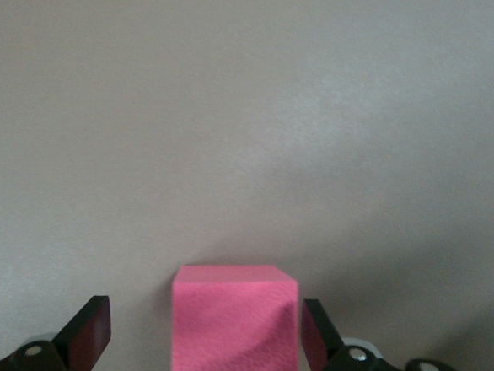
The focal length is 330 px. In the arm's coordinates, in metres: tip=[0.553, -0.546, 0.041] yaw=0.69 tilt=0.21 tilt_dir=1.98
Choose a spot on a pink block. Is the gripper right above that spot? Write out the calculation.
Pink block: pixel (234, 326)
Going straight down, the gripper lands at: (206, 315)
Error right in the image ≈ 0.014 m
Error up in the image ≈ -0.004 m
Image right, in the arm's axes = (cos(yaw), sin(yaw)) = (cos(0.69), sin(0.69)) = (0.771, 0.637)
Image up, in the arm's axes = (-sin(yaw), cos(yaw)) = (-0.637, 0.771)
Move = error right × image right + error up × image up = 0.014 × (0.771, 0.637) + (-0.004) × (-0.637, 0.771) = (0.013, 0.006) m
Goal = tip + move = (0.553, -0.546) + (0.013, 0.006) = (0.566, -0.540) m
Length of the move = √(0.013² + 0.006²) = 0.014 m
Lined up (within 0.02 m)? 0.014 < 0.02, so yes
